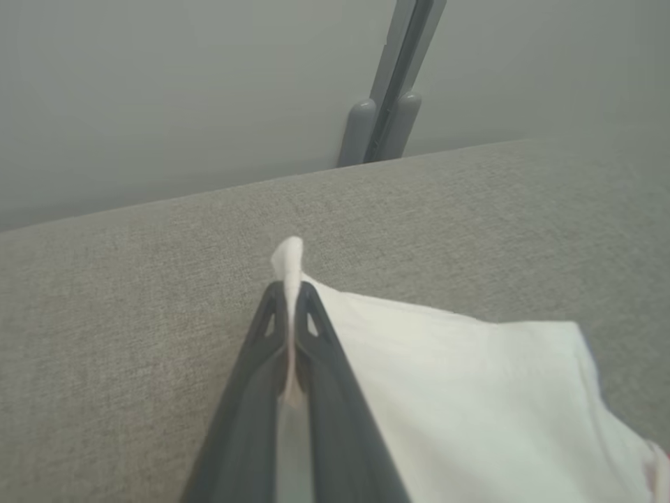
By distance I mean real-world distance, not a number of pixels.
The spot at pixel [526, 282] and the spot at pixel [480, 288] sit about 1.0 inches from each other.
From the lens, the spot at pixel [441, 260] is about 6.3 inches away.
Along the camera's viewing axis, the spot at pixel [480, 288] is 6.1 inches out.
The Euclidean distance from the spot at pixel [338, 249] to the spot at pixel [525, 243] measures 3.9 inches.
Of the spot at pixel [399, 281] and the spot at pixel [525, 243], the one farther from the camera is the spot at pixel [525, 243].
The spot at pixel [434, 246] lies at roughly 6.5 inches from the camera.
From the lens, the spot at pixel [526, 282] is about 6.4 inches away.
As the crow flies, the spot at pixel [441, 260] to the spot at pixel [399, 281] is 1.0 inches.
